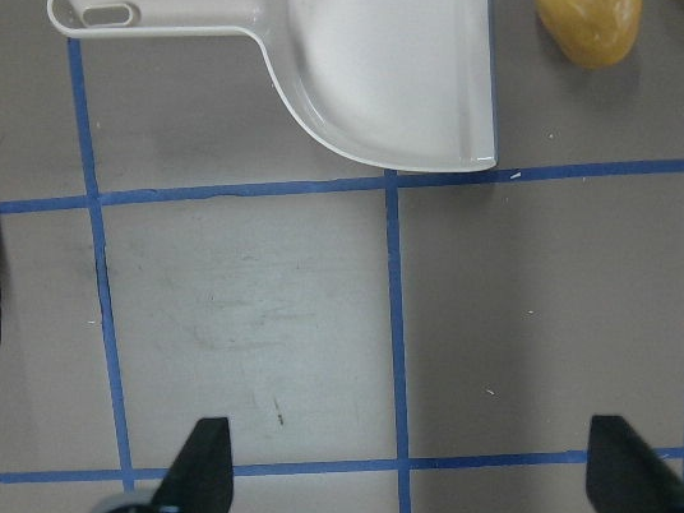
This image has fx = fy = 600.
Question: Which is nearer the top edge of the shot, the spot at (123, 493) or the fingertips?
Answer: the fingertips

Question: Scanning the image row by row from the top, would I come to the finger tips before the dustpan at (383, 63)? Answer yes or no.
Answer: no

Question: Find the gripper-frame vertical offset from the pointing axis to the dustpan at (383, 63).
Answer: 13.8 centimeters up

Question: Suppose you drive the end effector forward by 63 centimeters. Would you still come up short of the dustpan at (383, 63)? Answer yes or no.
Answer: no

